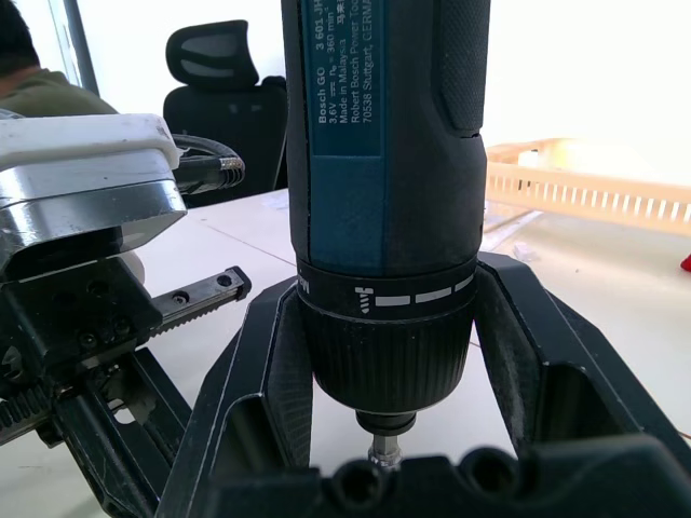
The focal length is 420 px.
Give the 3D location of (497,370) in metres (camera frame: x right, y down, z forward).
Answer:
(0.028, 0.021, 0.079)

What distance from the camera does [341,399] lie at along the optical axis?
3.47 inches

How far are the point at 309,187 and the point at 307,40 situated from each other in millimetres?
23

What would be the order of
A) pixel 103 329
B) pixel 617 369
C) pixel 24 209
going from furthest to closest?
pixel 103 329 > pixel 24 209 > pixel 617 369

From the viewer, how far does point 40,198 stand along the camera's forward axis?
0.088 m

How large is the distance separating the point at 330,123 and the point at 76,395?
106mm

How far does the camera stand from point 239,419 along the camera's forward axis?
0.061m

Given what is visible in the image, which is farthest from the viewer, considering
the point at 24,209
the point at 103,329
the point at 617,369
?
the point at 103,329

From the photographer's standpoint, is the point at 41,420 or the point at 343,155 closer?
the point at 343,155

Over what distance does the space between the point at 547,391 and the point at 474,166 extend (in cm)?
3.7

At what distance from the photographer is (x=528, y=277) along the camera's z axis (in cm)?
7.8

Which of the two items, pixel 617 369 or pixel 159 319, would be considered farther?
pixel 159 319

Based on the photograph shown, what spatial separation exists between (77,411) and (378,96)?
0.378ft

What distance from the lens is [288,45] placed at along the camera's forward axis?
0.067 m

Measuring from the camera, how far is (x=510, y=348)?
0.070m

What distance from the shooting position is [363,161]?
6.8 cm

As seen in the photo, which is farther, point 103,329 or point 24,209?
point 103,329

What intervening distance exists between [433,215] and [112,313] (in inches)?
3.99

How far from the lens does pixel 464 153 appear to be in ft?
0.228

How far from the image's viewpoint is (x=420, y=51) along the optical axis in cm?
6.2

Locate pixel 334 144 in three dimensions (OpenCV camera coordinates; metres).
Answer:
(-0.002, -0.018, 0.068)

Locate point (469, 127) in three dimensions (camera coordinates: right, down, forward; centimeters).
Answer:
(2.0, -2.1, 6.9)
